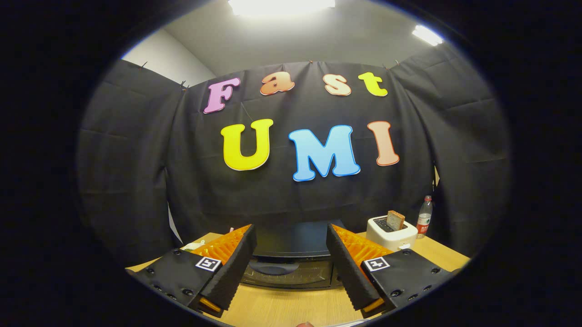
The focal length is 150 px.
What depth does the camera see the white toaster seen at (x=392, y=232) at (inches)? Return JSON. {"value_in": 12.8}
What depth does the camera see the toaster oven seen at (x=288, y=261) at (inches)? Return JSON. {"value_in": 10.2}
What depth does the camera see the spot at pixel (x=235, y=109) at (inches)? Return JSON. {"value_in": 33.4}
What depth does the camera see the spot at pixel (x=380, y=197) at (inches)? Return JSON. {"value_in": 28.5}
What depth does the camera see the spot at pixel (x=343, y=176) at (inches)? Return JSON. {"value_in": 29.3}
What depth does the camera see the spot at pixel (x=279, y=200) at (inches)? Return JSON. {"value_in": 29.6}
